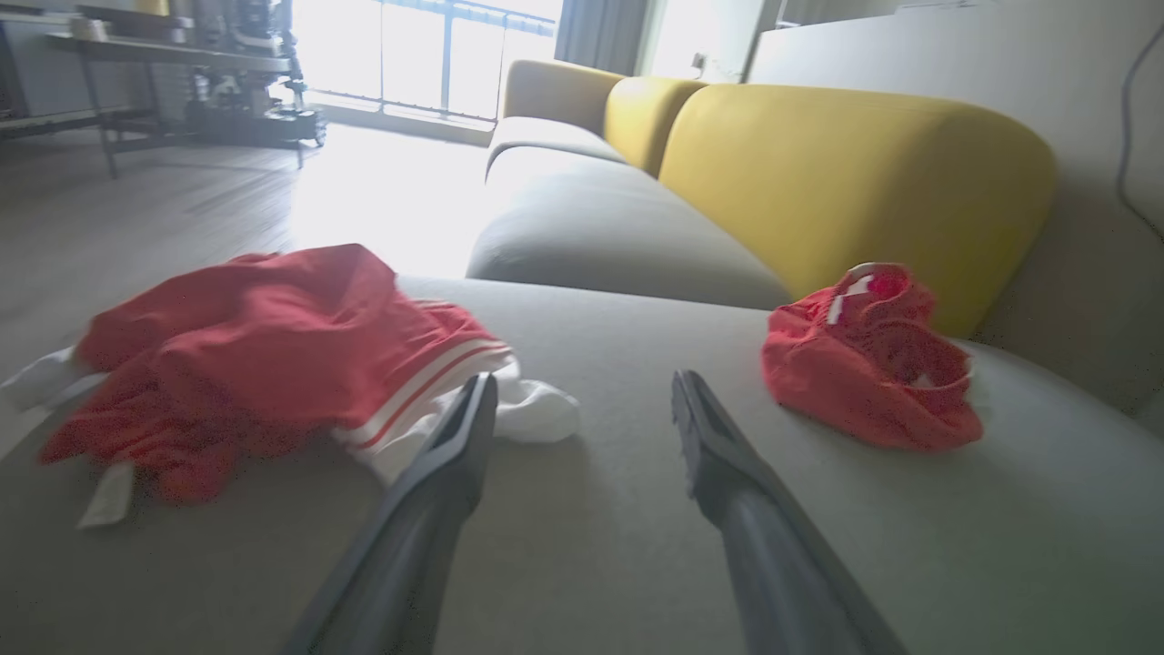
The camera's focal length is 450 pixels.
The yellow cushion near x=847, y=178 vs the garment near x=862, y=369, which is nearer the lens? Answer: Should be the garment.
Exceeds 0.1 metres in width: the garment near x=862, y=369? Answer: yes
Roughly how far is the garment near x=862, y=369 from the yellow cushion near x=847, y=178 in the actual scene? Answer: My estimate is 20.7 inches.
